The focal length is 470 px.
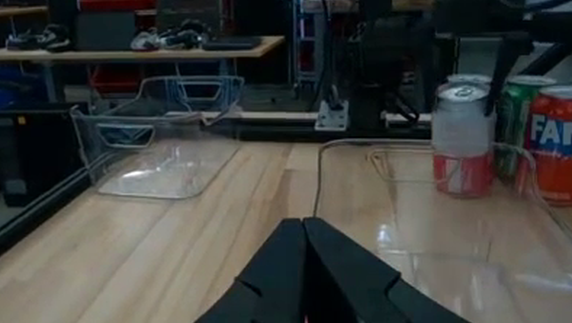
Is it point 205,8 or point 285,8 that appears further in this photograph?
point 285,8

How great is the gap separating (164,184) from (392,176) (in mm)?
300

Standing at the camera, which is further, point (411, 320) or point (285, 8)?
point (285, 8)

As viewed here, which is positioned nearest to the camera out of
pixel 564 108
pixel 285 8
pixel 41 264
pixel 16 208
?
pixel 41 264

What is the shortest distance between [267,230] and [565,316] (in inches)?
10.54

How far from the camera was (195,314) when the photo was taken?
1.215ft

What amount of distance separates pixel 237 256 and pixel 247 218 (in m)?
0.076

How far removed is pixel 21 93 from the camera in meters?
3.068

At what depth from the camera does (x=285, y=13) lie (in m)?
3.614

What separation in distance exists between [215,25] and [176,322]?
2.814m

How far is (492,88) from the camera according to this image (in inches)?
20.39

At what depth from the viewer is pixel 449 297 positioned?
38.9cm

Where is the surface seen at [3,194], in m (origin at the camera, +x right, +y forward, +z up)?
(-1.636, 2.606, -0.190)

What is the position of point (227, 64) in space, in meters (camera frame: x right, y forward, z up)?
(-0.338, 2.657, 0.548)

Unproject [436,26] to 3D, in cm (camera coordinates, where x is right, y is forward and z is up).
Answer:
(14.9, 48.0, 13.4)

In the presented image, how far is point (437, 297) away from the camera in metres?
0.389

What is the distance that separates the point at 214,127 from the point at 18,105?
2.267m

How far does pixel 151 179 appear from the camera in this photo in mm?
628

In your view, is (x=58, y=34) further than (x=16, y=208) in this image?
Yes

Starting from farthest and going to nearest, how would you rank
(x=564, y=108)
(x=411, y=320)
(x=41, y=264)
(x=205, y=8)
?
(x=205, y=8)
(x=564, y=108)
(x=41, y=264)
(x=411, y=320)

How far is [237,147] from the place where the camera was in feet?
2.444

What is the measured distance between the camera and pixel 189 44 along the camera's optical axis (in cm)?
268.0

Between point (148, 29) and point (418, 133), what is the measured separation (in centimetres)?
265.3
